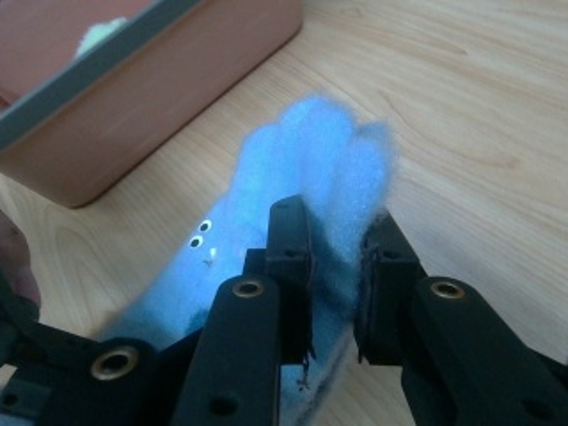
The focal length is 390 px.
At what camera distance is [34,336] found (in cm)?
8.3

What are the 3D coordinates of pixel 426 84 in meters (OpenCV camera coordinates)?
(0.094, -0.084, 0.252)

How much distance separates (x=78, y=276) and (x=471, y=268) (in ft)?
0.773

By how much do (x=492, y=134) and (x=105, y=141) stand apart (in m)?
0.242

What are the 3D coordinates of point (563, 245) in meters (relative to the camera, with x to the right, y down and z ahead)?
(0.132, 0.016, 0.180)

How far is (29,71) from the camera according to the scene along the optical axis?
1.175ft

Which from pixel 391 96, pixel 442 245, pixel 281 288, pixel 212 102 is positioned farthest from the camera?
pixel 212 102

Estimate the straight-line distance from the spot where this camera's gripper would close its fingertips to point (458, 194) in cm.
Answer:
12.9

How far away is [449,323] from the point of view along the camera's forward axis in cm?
6.1

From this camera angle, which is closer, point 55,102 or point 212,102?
point 55,102

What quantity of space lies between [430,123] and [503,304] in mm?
115

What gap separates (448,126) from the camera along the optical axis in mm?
230

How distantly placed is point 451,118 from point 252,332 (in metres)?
0.218

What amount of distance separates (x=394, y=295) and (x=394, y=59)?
23.8 centimetres

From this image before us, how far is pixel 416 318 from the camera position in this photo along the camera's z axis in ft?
0.224

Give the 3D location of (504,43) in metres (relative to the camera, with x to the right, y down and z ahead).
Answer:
(0.145, -0.112, 0.251)

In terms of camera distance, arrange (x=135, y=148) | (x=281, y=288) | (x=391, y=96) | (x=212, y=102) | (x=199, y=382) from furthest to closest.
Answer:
(x=212, y=102) > (x=135, y=148) > (x=391, y=96) > (x=281, y=288) > (x=199, y=382)

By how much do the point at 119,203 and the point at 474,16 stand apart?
0.284 meters

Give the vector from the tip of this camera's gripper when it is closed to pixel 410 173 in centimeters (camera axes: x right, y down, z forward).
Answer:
(6.4, -3.2, 11.0)

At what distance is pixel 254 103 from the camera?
28.8 centimetres

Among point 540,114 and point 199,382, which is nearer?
point 199,382

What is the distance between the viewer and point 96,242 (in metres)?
0.263

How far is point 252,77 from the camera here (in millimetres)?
303

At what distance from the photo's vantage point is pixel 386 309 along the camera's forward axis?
0.077m

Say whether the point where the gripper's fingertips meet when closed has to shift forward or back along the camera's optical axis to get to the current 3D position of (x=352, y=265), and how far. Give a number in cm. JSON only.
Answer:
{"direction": "back", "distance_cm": 2.6}

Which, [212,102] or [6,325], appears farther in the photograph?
[212,102]

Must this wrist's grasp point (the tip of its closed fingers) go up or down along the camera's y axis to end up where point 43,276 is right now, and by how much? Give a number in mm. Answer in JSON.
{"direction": "down", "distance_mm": 34}
